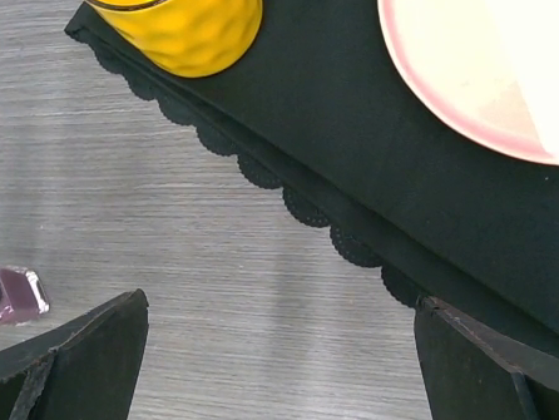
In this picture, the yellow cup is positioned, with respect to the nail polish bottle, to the right.
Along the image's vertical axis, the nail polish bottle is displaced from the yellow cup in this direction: down.
